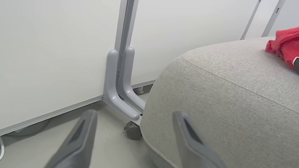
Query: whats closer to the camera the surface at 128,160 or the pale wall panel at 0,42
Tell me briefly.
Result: The pale wall panel at 0,42, it seems.
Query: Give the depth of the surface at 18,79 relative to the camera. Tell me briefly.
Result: 45.7 cm or so.
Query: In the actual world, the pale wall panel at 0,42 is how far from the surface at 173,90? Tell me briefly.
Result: approx 36.1 cm
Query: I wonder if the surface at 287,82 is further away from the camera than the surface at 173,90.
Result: Nope
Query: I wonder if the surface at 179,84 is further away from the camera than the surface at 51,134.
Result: Nope
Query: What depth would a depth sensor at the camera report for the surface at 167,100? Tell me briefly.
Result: Roughly 43.1 cm.
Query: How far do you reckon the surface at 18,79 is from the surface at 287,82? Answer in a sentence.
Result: My estimate is 54.5 cm.
